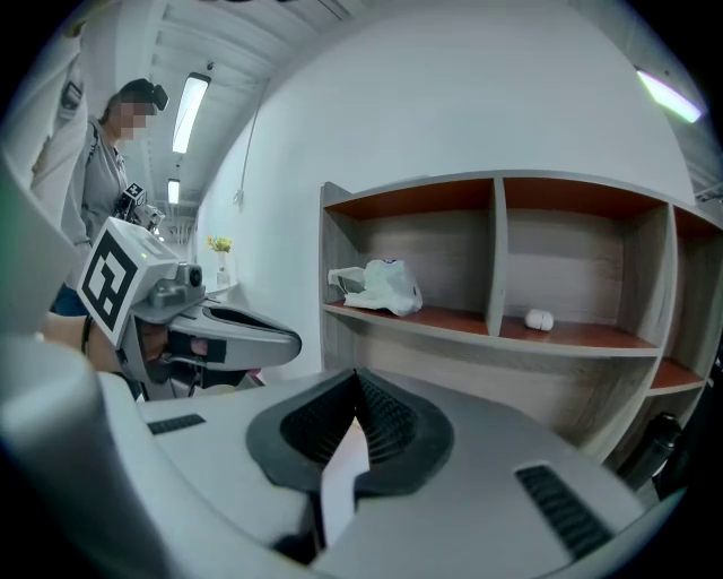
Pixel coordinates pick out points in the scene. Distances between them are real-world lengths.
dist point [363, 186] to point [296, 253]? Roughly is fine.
34 centimeters.
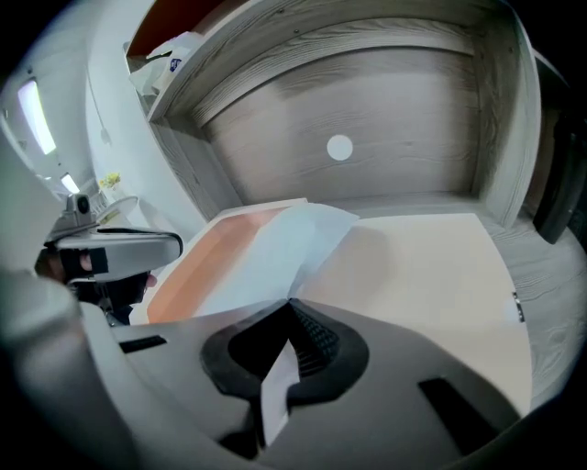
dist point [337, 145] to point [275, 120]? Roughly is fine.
13 centimeters.
